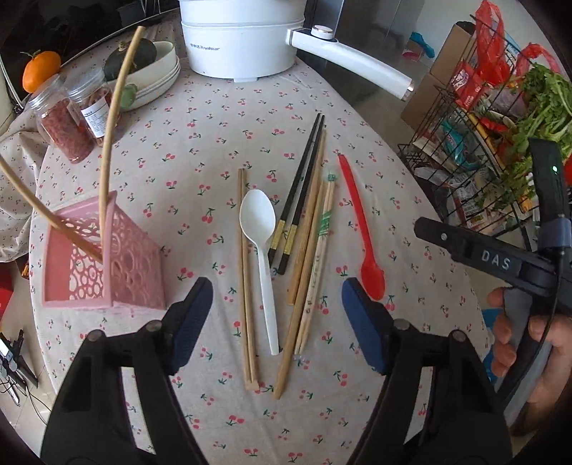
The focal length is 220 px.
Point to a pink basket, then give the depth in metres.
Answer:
(107,265), 0.098 metres

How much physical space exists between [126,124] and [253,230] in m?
0.282

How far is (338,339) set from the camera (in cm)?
18.4

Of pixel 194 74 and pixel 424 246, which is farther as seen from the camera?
pixel 194 74

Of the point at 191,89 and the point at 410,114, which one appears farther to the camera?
the point at 410,114

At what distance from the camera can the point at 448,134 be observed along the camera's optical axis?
0.951ft

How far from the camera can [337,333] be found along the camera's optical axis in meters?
0.187

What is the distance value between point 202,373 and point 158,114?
0.354 meters

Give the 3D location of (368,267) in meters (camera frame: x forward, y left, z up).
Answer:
(0.212, -0.096, -0.044)

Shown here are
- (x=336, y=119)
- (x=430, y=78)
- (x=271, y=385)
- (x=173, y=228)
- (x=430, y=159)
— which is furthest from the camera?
(x=430, y=78)

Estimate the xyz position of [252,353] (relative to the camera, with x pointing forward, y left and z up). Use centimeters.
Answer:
(17.1, 2.1, -11.4)

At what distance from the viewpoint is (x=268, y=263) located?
0.650ft

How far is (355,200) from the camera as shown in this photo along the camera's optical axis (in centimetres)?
24.3

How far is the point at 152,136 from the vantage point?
0.261m

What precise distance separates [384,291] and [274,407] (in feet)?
0.520

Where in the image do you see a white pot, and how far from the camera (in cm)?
(243, 39), 24.1 cm

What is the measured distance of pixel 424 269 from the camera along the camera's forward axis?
0.217 metres

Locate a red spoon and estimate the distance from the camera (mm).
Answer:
(361, 229), 227 mm

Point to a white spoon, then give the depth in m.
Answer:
[261, 236], 0.213 m

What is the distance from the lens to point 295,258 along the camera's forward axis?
0.698 ft

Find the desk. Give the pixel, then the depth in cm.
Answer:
[215, 118], 28.4 cm

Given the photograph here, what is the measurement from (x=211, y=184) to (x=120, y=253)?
142 millimetres
